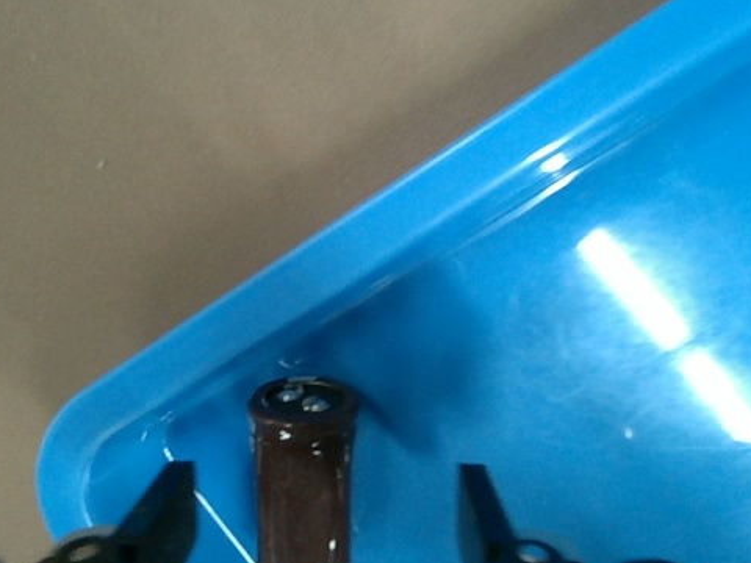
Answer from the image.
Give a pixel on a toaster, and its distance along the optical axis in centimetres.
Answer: I can't see the toaster here.
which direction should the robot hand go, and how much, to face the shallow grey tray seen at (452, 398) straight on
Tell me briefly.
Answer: I don't see any shallow grey tray in this image.
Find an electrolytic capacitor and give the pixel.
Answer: (304, 509)
